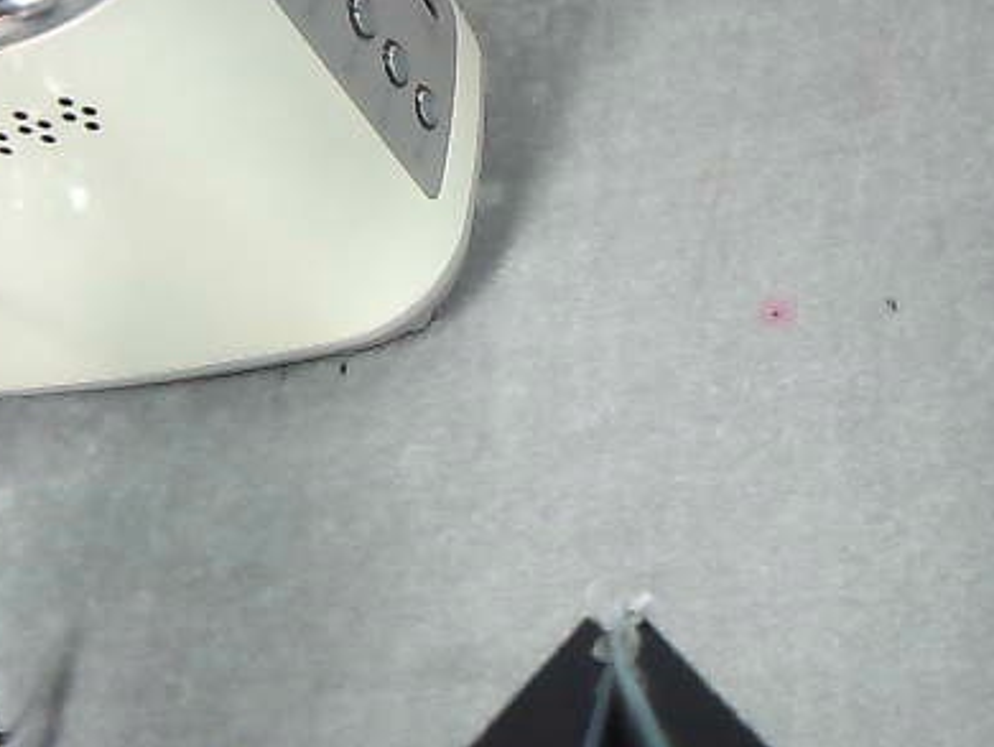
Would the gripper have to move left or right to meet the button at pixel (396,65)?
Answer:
left
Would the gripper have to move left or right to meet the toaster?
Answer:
left
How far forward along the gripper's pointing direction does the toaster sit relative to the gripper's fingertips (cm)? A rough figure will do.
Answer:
18
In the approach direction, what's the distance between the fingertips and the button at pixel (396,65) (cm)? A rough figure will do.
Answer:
25
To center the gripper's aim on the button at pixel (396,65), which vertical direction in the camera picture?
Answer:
up
